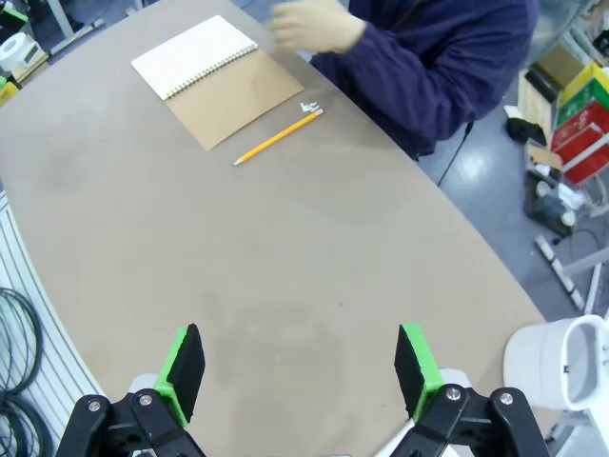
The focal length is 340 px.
At what distance from the camera does point (295, 326) appear? Roughly is fine. Tell me briefly. Answer: Looks like 45 centimetres.
What's nearer the camera in this picture, point (217, 304) or point (9, 243)? Tell me briefly. Answer: Going with point (217, 304).
Quick one: depth of point (117, 86)? Roughly is fine. Tell me briefly. Answer: That's 54 centimetres.
